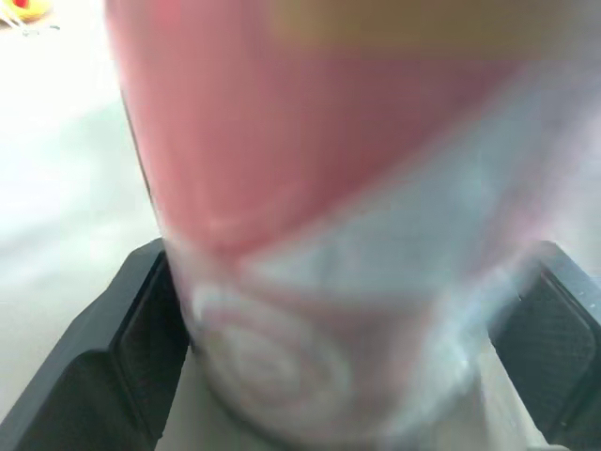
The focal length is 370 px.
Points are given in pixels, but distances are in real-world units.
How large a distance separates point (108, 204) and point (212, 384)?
73mm

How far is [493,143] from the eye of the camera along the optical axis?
2.53 inches

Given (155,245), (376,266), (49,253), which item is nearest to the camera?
(376,266)

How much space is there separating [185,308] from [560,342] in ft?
0.221

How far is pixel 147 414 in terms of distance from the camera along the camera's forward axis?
6.4cm

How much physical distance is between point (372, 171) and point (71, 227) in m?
0.096

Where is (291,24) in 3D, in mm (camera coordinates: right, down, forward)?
(-2, -40, 74)

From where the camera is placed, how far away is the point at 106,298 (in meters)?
0.063

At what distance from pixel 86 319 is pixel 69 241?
0.055 metres

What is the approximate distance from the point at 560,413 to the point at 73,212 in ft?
0.430

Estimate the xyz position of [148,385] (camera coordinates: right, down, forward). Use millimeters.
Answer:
(-26, 28, 64)

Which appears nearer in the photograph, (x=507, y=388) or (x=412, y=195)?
(x=412, y=195)

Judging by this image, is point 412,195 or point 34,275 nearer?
point 412,195

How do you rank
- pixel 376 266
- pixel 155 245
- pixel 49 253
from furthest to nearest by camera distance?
pixel 49 253, pixel 155 245, pixel 376 266

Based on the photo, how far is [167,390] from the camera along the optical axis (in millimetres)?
67

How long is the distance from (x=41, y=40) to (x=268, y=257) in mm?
271

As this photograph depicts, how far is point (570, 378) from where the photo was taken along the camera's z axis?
0.062 m

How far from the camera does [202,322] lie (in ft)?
0.220

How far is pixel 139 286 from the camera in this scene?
0.065 metres

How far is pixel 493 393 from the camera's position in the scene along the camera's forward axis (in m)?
0.076

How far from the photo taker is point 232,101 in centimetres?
5.5

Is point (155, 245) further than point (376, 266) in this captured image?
Yes

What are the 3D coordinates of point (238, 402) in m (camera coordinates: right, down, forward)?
(-0.012, 0.033, 0.068)
